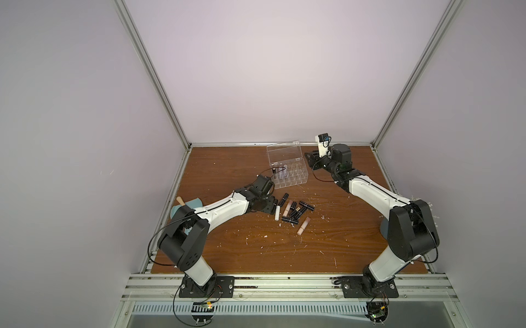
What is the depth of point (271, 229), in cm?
89.3
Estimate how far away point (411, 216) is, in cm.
51.1
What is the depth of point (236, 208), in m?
0.589
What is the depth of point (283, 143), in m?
1.039
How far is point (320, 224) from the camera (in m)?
0.908
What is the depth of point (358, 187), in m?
0.617
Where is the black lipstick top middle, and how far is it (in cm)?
(286, 196), 98.7 cm
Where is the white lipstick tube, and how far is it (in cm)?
(277, 213), 93.1 cm
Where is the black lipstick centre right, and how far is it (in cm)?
(296, 216), 91.7 cm
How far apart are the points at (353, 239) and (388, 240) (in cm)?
38.4
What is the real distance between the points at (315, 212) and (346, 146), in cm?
38.6
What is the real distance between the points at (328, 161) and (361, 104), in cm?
48.0
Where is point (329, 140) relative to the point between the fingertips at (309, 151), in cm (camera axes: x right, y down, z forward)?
5.1, -3.6, -12.9
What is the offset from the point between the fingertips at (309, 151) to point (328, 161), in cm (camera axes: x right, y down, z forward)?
4.8, 4.5, -13.0
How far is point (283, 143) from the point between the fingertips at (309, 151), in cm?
18.1
